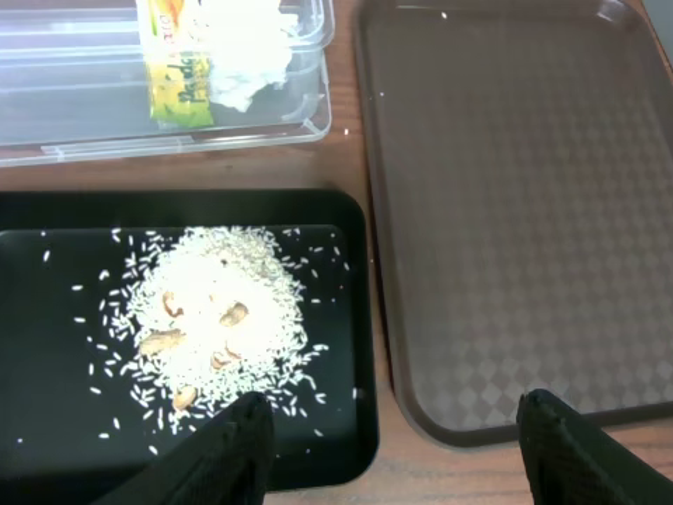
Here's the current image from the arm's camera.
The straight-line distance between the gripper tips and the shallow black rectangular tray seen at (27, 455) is 0.292 meters.
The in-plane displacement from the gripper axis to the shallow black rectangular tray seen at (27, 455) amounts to 0.218 meters to the left and 0.154 meters down.
